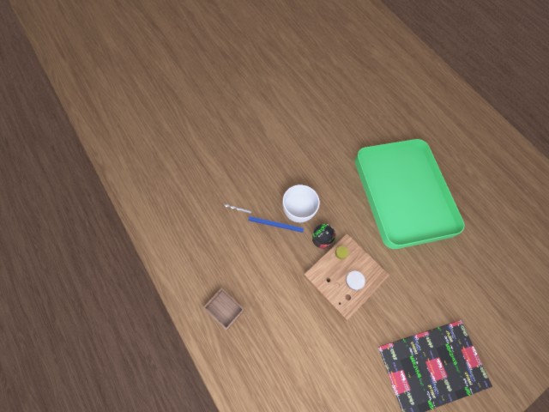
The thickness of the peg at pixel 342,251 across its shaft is 2.8 centimetres.
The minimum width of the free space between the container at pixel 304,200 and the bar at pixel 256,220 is 1.1 centimetres.
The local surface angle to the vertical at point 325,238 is 89 degrees.
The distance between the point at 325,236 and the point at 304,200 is 10.3 centimetres.
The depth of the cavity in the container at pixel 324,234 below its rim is 2.9 centimetres.
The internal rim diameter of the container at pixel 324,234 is 5.0 centimetres.
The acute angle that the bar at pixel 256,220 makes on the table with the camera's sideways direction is 12 degrees.
